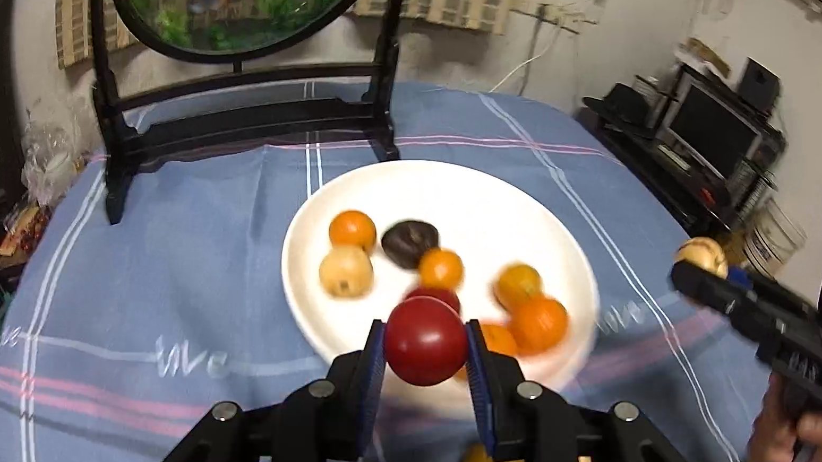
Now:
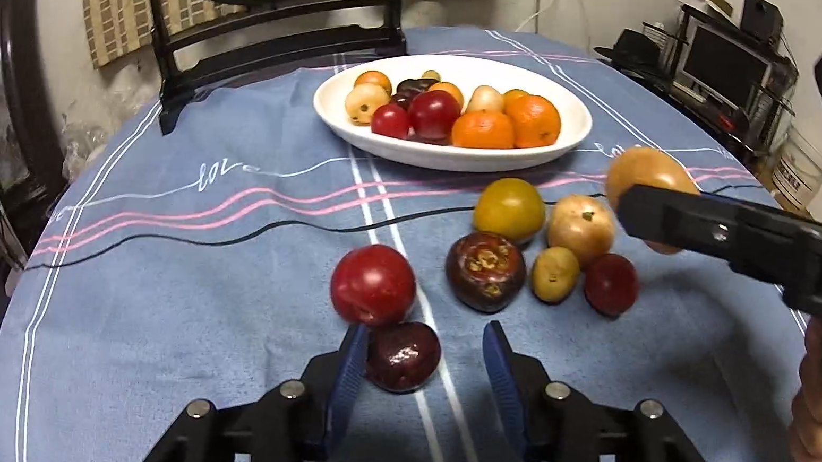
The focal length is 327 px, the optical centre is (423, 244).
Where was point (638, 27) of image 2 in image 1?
[629, 80]
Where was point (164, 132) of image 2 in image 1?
[112, 221]
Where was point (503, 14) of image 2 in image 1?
[495, 56]
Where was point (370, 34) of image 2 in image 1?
[351, 110]
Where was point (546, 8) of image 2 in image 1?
[540, 55]
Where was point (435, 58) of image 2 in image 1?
[427, 171]
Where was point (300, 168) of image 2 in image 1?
[272, 358]
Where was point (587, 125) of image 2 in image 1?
[590, 320]
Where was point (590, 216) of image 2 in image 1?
out of view
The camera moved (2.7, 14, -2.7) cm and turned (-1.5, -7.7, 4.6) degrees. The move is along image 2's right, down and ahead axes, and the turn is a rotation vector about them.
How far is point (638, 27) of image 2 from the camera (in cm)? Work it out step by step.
Same point in image 1: (629, 80)
Lens distortion: too large to triangulate
Depth by eye ≈ 100.6 cm
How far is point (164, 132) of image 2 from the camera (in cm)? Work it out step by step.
Same point in image 1: (112, 221)
Lens distortion: too large to triangulate
Depth by eye ≈ 30.0 cm
